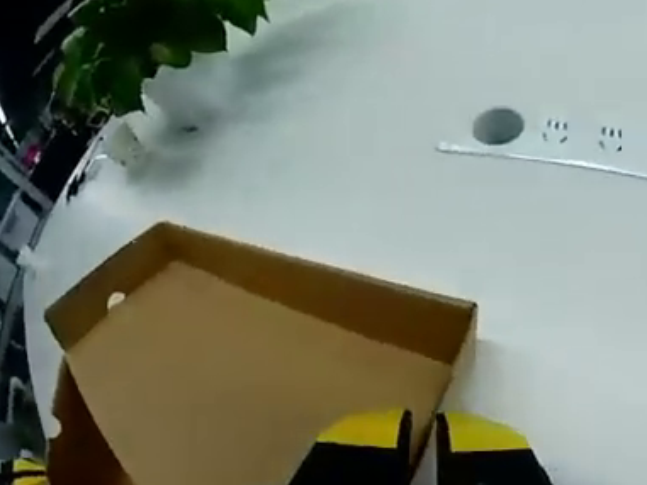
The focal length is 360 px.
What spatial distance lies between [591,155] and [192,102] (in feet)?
1.681

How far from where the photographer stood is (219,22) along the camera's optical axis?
40.8 centimetres

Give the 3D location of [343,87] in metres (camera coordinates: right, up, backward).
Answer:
(0.015, 0.171, -0.373)

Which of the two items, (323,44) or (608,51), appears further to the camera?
(323,44)

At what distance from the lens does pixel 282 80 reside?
470mm

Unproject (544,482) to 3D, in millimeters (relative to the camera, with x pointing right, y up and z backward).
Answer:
(43, -53, -54)

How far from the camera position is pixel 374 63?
37.2 centimetres

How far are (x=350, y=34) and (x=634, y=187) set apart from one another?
1.408ft

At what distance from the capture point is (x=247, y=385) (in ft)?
0.644

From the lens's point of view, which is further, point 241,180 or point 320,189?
point 241,180

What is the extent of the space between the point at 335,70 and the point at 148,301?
0.330m

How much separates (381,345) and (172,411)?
0.140 metres

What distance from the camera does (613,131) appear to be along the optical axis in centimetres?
18.3

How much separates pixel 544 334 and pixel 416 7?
0.467 metres

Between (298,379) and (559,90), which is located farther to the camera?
(559,90)

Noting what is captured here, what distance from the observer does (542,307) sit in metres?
0.162

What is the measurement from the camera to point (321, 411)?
0.169 m

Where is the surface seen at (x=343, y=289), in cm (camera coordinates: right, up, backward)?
(1.0, -2.4, -18.8)

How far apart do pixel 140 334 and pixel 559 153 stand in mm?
346

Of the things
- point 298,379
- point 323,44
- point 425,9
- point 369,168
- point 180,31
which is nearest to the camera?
point 298,379

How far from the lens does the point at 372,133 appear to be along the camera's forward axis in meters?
0.304

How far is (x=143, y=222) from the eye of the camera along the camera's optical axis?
470 mm

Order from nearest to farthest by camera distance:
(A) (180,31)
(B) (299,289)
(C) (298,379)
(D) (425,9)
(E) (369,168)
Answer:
(C) (298,379), (B) (299,289), (E) (369,168), (A) (180,31), (D) (425,9)
